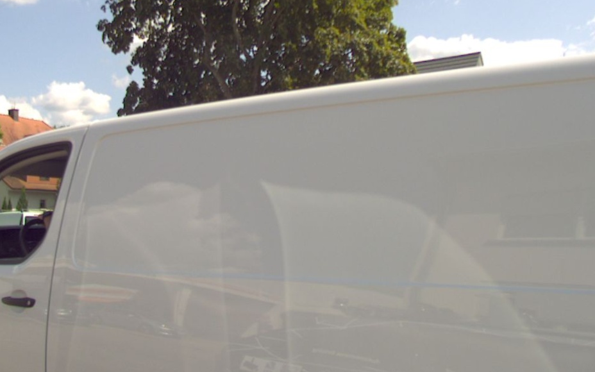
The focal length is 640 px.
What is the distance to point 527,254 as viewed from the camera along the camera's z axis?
1.61m

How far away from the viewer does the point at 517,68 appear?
184 centimetres

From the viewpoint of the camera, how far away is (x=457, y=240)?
166 centimetres

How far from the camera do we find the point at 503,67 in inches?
72.3

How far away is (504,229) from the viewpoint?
1.67 metres

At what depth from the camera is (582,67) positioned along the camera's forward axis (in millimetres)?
1746

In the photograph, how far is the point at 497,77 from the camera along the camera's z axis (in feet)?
6.04

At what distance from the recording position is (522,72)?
1.82 metres
